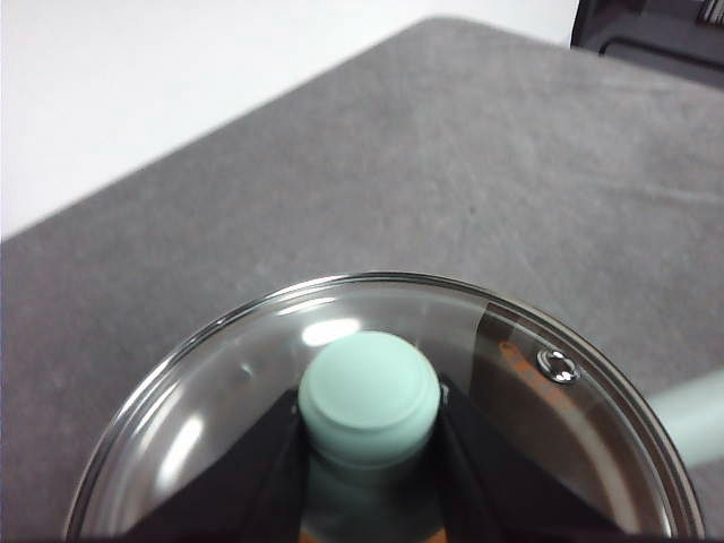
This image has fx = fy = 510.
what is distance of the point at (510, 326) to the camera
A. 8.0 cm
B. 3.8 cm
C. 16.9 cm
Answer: C.
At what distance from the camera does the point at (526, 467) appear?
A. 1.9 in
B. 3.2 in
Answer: B.
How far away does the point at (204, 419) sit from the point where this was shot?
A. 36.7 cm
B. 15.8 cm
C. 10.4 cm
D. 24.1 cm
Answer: B.
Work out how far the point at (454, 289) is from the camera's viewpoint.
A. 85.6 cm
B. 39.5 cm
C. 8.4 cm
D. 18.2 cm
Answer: D.
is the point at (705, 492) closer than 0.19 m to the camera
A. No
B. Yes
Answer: A.
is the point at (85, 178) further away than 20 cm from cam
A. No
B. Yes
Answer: B.
